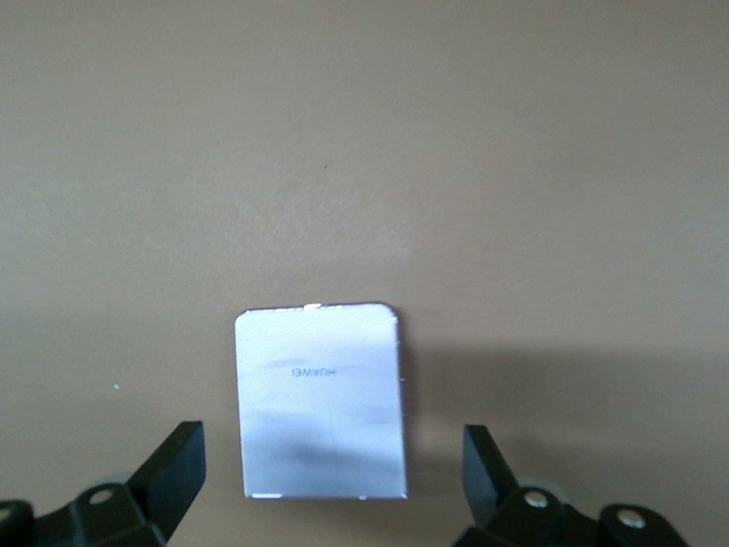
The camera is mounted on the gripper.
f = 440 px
The phone is roughly 2.8 inches across.
The z-distance from the camera to the phone is 7.6 inches.
